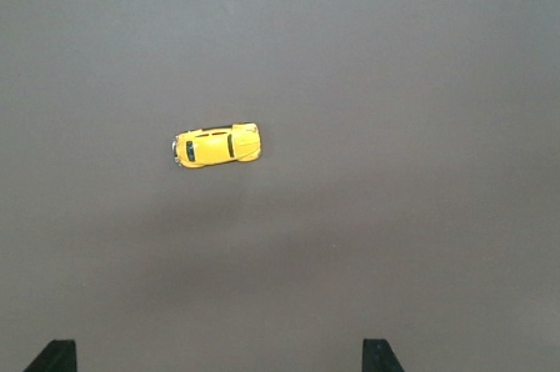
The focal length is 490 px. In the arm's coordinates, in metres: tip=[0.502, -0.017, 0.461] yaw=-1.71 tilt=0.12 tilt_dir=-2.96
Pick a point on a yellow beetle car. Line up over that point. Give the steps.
Yellow beetle car: pixel (215, 145)
Where the gripper would land: (228, 141)
Gap right in the picture ~ -0.016 m
Gap up in the picture ~ -0.004 m
Picture right, in the arm's axes = (cos(yaw), sin(yaw)) = (cos(-1.71), sin(-1.71)) = (-0.139, -0.990)
Picture up, in the arm's axes = (-sin(yaw), cos(yaw)) = (0.990, -0.139)
Move = gap right * picture right + gap up * picture up = -0.016 * (-0.139, -0.990) + (-0.004) * (0.990, -0.139) = (-0.002, 0.016) m
Target = tip + move = (0.502, -0.017) + (-0.002, 0.016) = (0.500, -0.001) m
Length of the move = sqrt((-0.002)**2 + 0.016**2) = 0.016 m
Lined up to begin with (within 0.02 m)? 0.016 < 0.02, so yes
